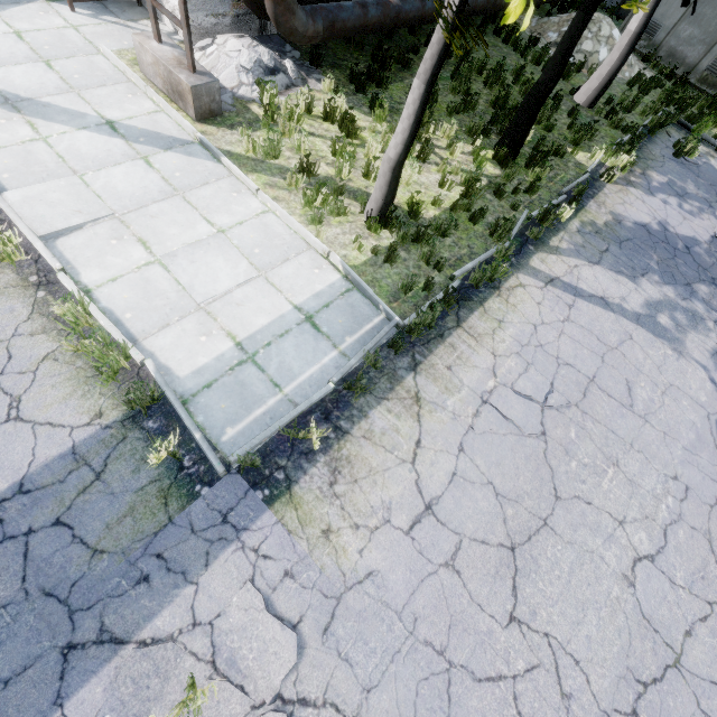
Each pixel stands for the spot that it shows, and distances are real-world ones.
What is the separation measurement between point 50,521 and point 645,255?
1111 centimetres

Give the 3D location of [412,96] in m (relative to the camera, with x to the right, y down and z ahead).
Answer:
(0.73, -3.53, 4.83)

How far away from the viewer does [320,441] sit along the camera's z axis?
14.2 feet

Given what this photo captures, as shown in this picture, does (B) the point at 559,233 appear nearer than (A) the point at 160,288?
No

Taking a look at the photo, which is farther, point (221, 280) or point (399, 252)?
point (399, 252)

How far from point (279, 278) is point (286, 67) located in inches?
228

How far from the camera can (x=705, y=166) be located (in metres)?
11.3

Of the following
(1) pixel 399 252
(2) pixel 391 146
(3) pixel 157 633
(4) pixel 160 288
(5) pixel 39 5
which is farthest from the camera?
(5) pixel 39 5

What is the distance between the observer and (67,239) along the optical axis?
4852mm

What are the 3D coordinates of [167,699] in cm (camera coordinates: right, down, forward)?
(-160, 286, 301)

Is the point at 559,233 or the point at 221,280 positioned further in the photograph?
the point at 559,233

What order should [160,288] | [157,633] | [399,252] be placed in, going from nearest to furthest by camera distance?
1. [157,633]
2. [160,288]
3. [399,252]

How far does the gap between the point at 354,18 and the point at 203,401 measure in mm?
8736

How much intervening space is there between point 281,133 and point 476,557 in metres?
7.20

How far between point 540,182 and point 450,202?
2900 millimetres

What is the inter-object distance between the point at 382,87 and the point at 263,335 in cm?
766

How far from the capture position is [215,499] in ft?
12.4

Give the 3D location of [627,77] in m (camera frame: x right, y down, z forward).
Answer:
(10.30, -10.73, 13.71)

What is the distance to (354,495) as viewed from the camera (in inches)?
163

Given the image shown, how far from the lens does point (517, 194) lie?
787 cm

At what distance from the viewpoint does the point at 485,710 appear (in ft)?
11.4

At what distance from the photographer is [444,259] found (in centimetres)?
641

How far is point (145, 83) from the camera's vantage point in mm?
6590
